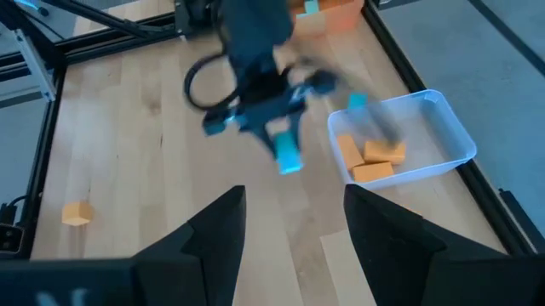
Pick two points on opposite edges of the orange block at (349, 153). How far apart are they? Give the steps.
Actual size ≈ 5.9 cm
Edge pixels: (341, 135), (356, 166)
Size in the image = √((356 - 341)² + (166 - 135)²) = 34 px
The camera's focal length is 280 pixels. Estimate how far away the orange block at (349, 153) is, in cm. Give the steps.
Depth = focal length · actual size / size in the image = 280 · 5.9 / 34 = 48.6 cm
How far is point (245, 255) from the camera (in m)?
0.424
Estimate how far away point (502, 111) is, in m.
1.358
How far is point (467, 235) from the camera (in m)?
0.397
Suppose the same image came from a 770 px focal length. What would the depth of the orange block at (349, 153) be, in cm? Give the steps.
Depth = focal length · actual size / size in the image = 770 · 5.9 / 34 = 133.6 cm
